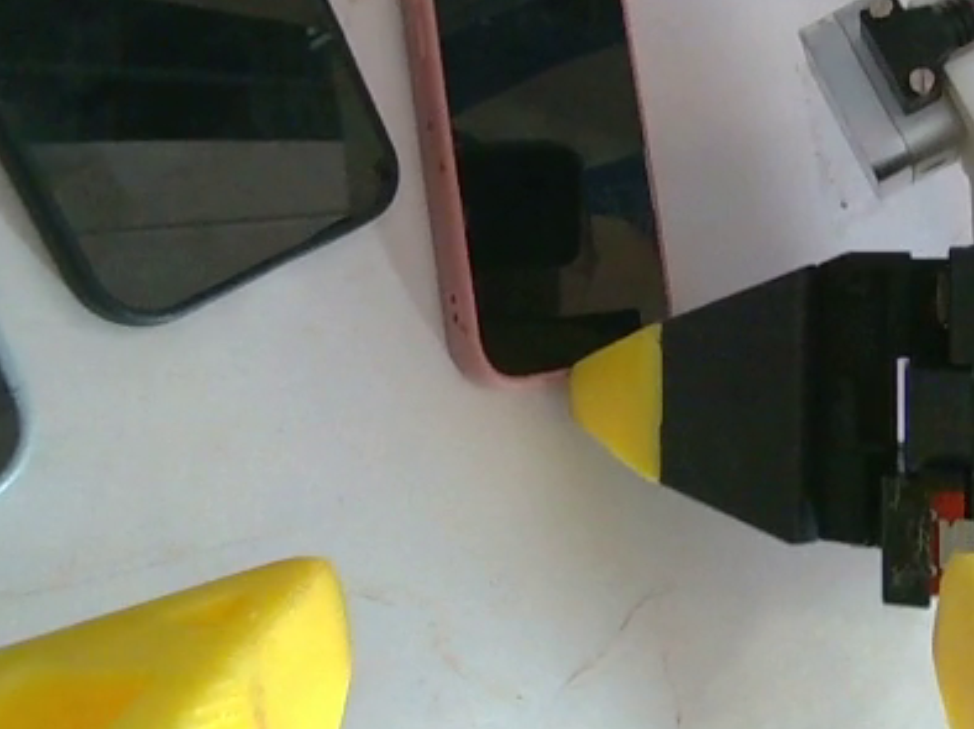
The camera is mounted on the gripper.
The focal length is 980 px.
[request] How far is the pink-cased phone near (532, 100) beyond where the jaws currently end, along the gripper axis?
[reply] 18.0 cm
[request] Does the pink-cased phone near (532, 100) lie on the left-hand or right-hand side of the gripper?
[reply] Left
